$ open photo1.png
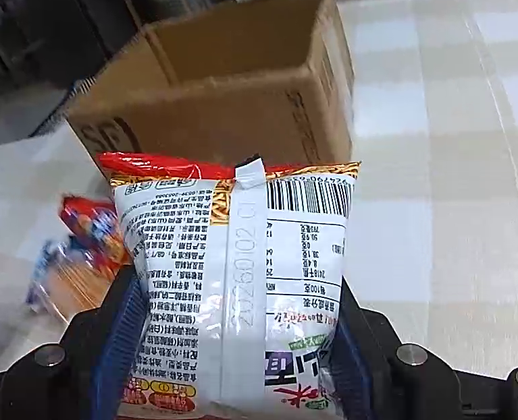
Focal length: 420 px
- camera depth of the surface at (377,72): 42 cm
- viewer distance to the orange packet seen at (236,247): 11 cm
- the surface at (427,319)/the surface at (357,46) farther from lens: the surface at (357,46)
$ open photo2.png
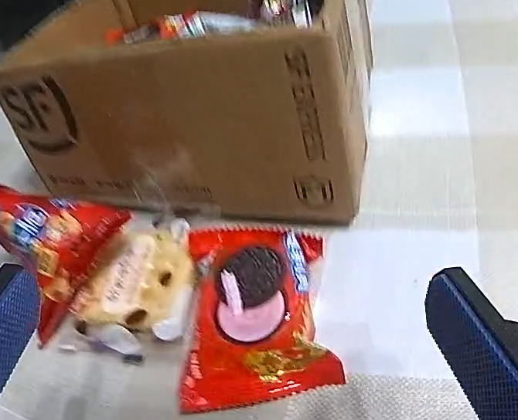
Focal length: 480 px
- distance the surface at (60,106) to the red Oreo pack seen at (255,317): 16 cm
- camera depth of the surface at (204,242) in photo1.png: 11 cm
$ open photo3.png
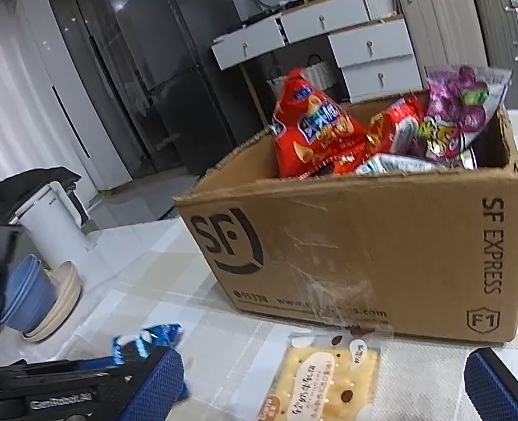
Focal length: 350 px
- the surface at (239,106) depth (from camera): 238 cm
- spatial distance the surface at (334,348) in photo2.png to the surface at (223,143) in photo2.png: 11 cm
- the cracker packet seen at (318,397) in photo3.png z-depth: 18 cm
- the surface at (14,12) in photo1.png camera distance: 217 cm
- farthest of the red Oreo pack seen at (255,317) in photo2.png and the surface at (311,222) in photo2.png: the surface at (311,222) in photo2.png
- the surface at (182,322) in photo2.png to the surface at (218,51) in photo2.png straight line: 13 cm
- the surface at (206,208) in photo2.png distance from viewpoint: 27 cm
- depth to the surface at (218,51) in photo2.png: 20 cm
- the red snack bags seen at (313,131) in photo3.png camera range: 27 cm
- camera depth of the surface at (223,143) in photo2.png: 23 cm
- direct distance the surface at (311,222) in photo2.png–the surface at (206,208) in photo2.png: 6 cm
